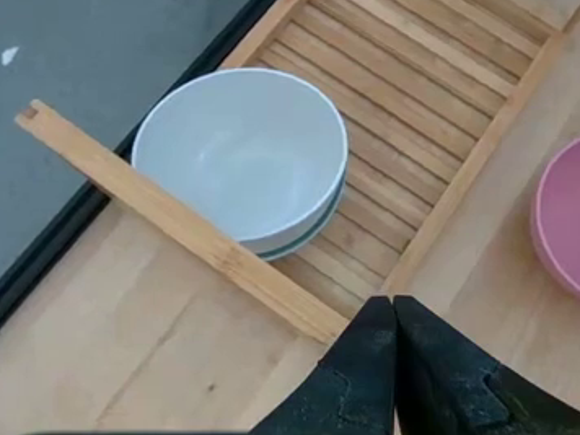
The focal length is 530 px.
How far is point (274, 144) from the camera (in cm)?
42.2
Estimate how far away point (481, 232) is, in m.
0.483
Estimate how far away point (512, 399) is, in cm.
6.3
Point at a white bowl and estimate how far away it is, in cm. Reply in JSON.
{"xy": [241, 140], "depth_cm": 42.0}
